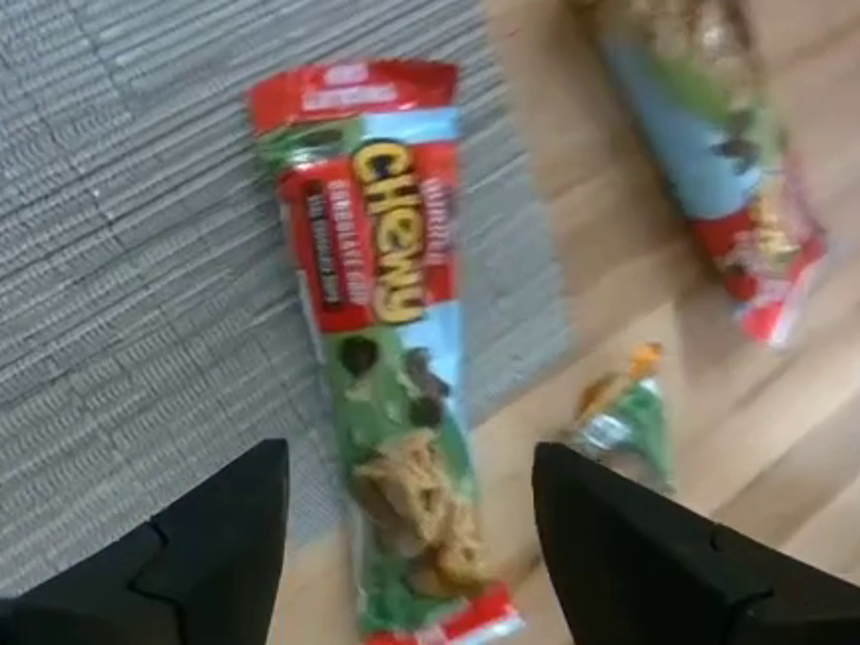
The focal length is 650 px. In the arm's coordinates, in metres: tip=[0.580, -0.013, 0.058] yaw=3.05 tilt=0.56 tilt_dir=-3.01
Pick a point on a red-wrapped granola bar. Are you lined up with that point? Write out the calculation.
Red-wrapped granola bar: pixel (389, 359)
Going straight down, the gripper lands at: (371, 447)
Error right in the image ≈ 0.002 m
Error up in the image ≈ 0.017 m
Image right, in the arm's axes = (cos(yaw), sin(yaw)) = (cos(3.05), sin(3.05)) = (-0.996, 0.091)
Image up, in the arm's axes = (-sin(yaw), cos(yaw)) = (-0.091, -0.996)
Move = error right * image right + error up * image up = 0.002 * (-0.996, 0.091) + 0.017 * (-0.091, -0.996) = (-0.004, -0.017) m
New position = tip + move = (0.580, -0.013) + (-0.004, -0.017) = (0.576, -0.030) m
Distance to move = sqrt((-0.004)^2 + (-0.017)^2) = 0.017 m
Lined up (within 0.02 m)? 0.017 < 0.02, so yes
